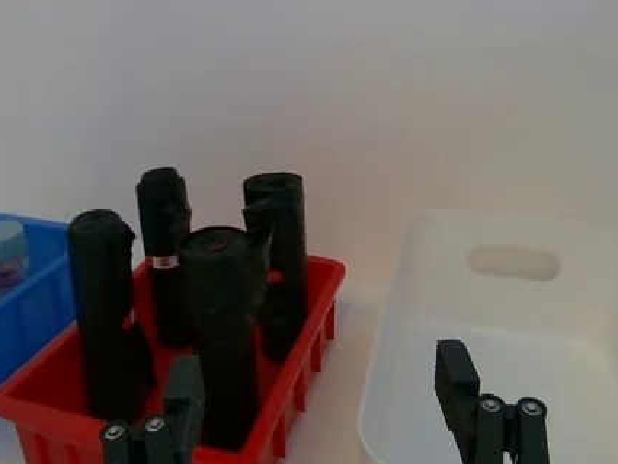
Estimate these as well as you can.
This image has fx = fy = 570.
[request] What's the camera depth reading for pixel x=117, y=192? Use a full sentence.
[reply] From where the picture was taken, pixel x=117, y=192 is about 0.691 m away.
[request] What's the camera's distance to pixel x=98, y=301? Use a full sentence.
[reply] The camera is separated from pixel x=98, y=301 by 0.382 m.
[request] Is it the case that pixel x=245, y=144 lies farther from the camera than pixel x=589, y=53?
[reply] yes
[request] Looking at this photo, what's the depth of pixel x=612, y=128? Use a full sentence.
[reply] Relative to the camera, pixel x=612, y=128 sits at a depth of 0.488 m.
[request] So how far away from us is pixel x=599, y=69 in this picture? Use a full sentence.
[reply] Pixel x=599, y=69 sits 0.471 m from the camera.
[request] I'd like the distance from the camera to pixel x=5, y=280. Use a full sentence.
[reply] The z-distance from the camera to pixel x=5, y=280 is 0.539 m.
